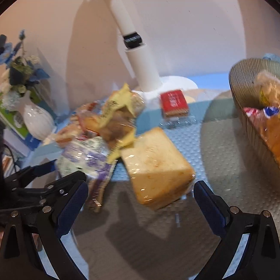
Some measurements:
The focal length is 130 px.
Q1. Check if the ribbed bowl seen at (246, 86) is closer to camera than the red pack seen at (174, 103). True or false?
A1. true

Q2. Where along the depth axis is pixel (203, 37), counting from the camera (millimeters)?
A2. 195 millimeters

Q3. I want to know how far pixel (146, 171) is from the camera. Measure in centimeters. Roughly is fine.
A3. 11 centimeters

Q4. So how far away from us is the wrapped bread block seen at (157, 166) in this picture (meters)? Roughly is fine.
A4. 0.11 meters

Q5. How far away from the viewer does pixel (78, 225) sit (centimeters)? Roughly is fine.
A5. 13 centimeters

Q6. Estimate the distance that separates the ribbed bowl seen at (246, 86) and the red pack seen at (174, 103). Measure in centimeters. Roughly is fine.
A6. 10 centimeters

